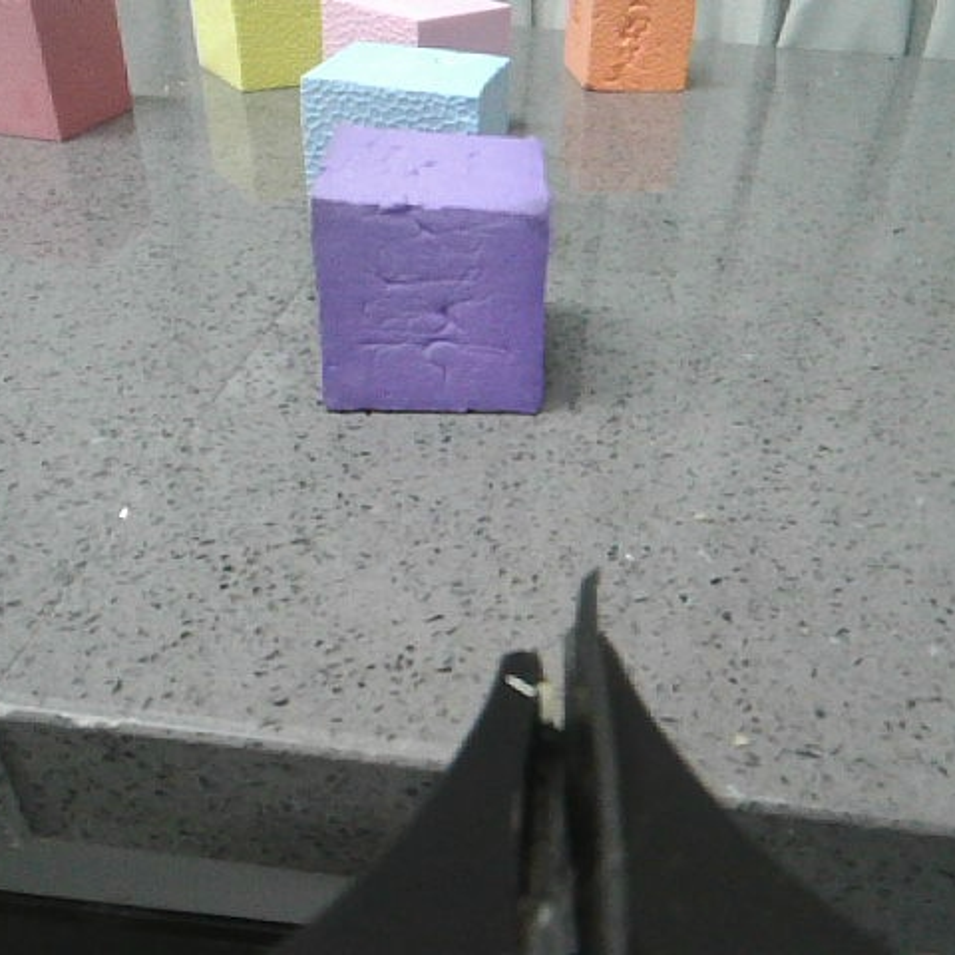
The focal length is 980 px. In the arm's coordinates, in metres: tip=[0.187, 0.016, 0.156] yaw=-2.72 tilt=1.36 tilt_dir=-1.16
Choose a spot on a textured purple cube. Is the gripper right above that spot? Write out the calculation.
Textured purple cube: at (430, 269)
Going straight down, the gripper lands: below the image
Gap right in the image ≈ -0.032 m
Gap up in the image ≈ 0.150 m
Image right, in the arm's axes = (cos(yaw), sin(yaw)) = (cos(-2.72), sin(-2.72)) = (-0.912, -0.409)
Image up, in the arm's axes = (-sin(yaw), cos(yaw)) = (0.409, -0.912)
Move = gap right * image right + gap up * image up = -0.032 * (-0.912, -0.409) + 0.150 * (0.409, -0.912) = (0.091, -0.124) m
Target = tip + move = (0.187, 0.016) + (0.091, -0.124) = (0.278, -0.108) m
Distance to move = sqrt(0.091^2 + (-0.124)^2) = 0.154 m
Lined up (within 0.02 m)? 0.154 >= 0.02, so no
